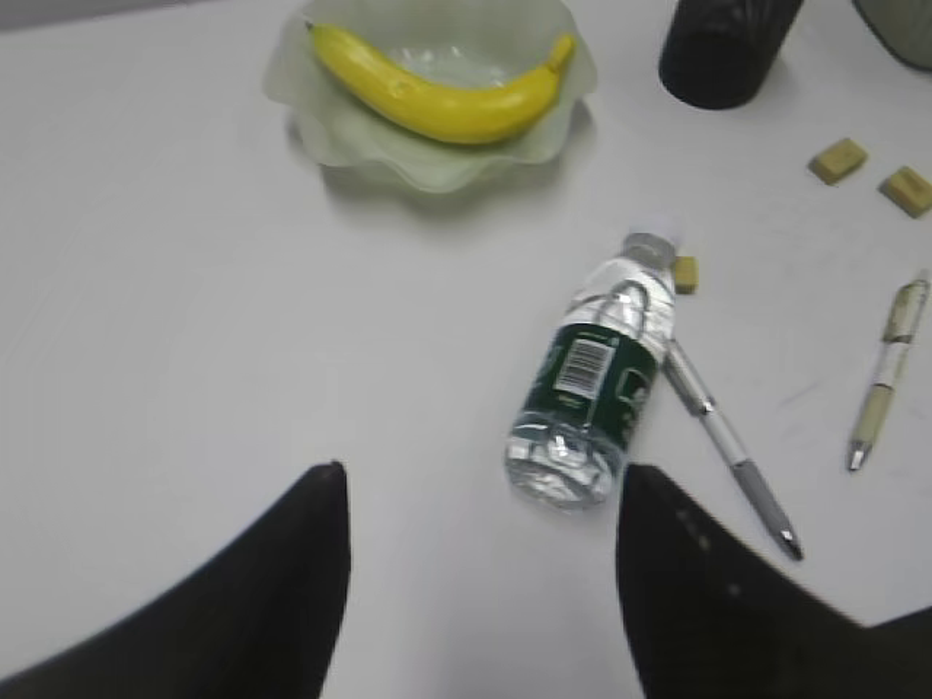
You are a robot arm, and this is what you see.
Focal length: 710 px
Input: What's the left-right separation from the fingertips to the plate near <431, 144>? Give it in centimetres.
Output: 3.0 to the left
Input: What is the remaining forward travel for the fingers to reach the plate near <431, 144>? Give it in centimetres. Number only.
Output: 41.6
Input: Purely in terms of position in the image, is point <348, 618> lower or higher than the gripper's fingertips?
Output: lower
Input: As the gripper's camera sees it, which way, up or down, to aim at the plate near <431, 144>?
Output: up
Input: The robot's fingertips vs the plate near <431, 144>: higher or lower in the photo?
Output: lower
